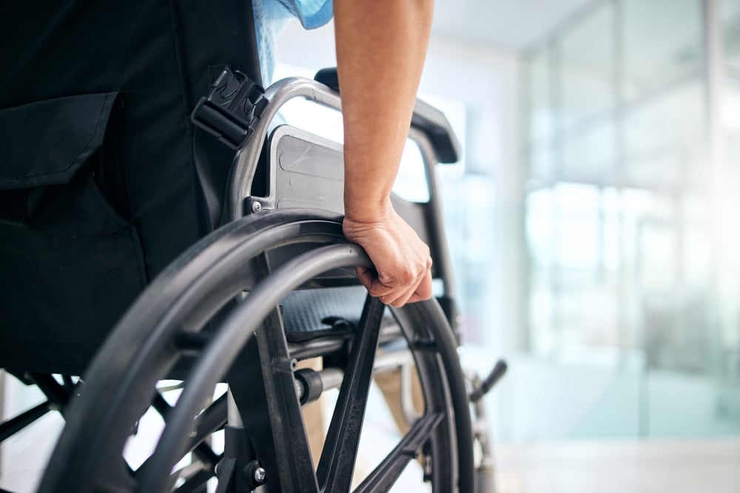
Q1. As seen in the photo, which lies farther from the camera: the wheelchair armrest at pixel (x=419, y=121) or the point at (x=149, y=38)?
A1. wheelchair armrest at pixel (x=419, y=121)

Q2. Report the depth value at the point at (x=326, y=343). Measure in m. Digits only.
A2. 0.735

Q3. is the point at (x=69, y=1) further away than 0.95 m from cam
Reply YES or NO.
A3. NO.

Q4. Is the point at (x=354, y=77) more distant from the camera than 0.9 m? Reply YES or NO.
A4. NO.

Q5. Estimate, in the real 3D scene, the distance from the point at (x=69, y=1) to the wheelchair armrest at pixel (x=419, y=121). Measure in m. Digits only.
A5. 0.428

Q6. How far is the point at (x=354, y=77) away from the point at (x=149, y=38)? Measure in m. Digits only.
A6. 0.197

